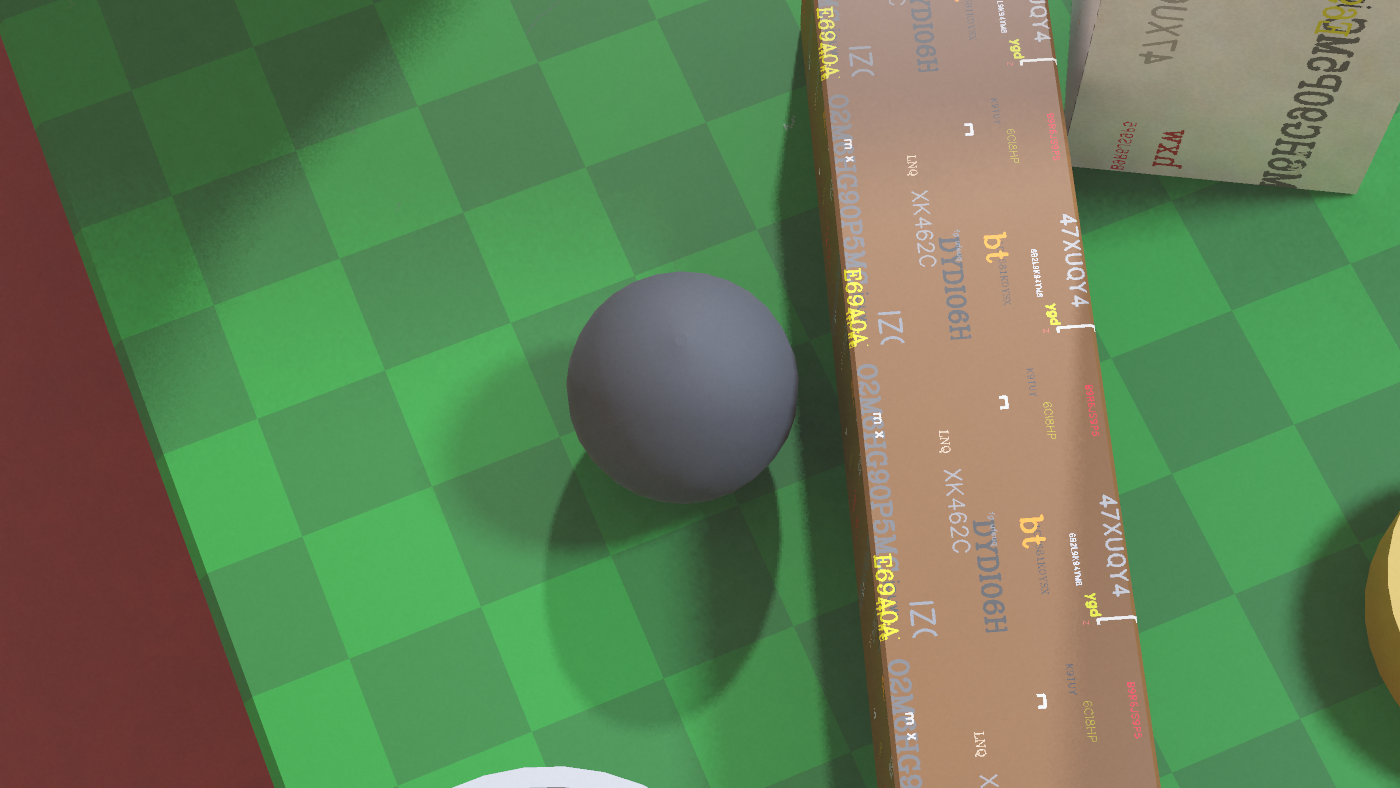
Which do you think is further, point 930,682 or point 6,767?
point 6,767

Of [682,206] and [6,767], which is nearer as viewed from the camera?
[682,206]

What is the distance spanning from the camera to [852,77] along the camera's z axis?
0.50 metres

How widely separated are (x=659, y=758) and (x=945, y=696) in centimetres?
6.3

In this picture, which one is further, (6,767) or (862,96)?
(6,767)

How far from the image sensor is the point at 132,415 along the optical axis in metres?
1.29

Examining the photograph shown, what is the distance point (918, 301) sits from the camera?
0.48m

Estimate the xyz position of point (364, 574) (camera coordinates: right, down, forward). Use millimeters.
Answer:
(-63, 34, 505)

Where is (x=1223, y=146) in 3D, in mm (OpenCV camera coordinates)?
(102, -48, 523)

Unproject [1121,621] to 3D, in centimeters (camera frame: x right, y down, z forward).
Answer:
(7.2, 3.9, 46.0)

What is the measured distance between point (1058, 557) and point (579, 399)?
9.1cm

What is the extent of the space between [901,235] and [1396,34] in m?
0.10

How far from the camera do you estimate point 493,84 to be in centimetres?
54.6

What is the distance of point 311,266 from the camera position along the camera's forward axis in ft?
1.74

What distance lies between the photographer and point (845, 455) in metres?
0.51

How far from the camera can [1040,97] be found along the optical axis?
50.0 centimetres

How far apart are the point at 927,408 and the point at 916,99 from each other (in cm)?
6.2

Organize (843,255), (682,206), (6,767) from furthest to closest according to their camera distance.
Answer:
(6,767) → (682,206) → (843,255)

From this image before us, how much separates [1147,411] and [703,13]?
12.3 cm

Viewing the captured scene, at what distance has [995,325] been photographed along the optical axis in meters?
0.48

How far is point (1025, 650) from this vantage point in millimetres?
458

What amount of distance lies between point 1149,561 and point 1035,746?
6.7 centimetres

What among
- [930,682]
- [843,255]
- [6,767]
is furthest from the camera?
[6,767]
